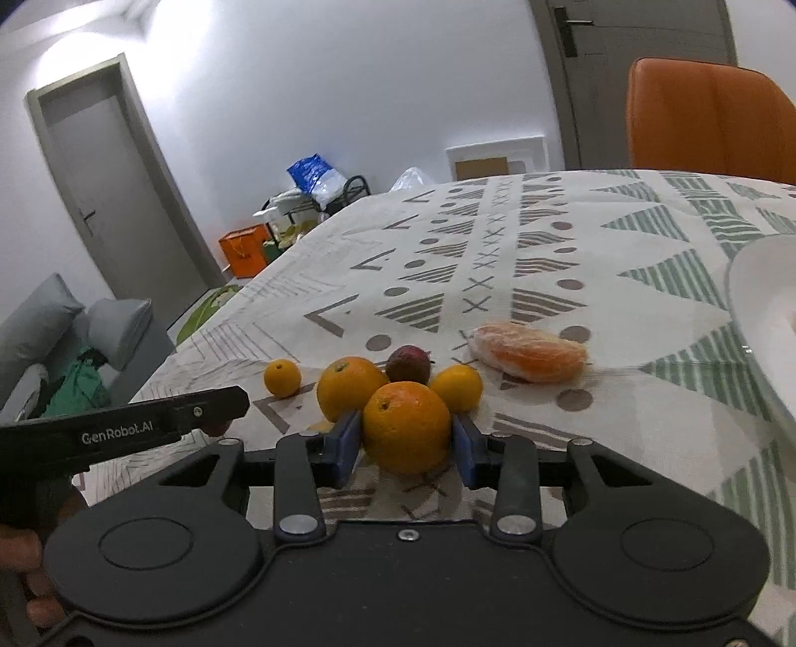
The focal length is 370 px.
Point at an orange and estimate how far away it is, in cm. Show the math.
Position in the image: (404, 418)
Endpoints: (406, 381), (406, 474)
Span in pixels = 474 − 381 = 93 px
Real span ≈ 3.4 cm
Distance = focal length × real span / span in pixels = 370 × 3.4 / 93 = 13.5 cm
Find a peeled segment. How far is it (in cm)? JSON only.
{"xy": [526, 353], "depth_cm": 17.7}
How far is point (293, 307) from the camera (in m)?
0.313
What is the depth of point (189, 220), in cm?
226.3
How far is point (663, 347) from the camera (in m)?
0.168
